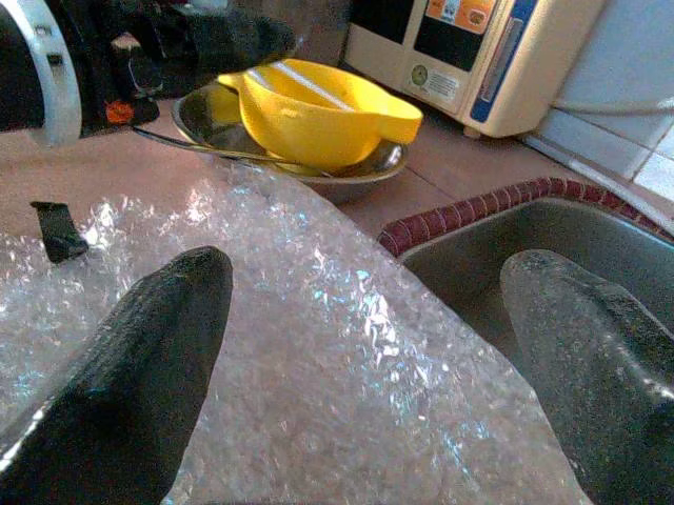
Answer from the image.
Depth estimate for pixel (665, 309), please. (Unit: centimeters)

About 36.8 cm

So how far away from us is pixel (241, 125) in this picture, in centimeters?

About 30.9 cm

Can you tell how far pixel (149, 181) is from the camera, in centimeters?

About 24.6 cm

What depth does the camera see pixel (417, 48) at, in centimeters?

About 41.3 cm

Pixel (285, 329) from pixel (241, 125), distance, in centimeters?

About 20.5 cm

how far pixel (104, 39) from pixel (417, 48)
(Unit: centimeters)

About 32.2 cm

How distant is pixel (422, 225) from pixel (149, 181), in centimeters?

About 17.3 cm

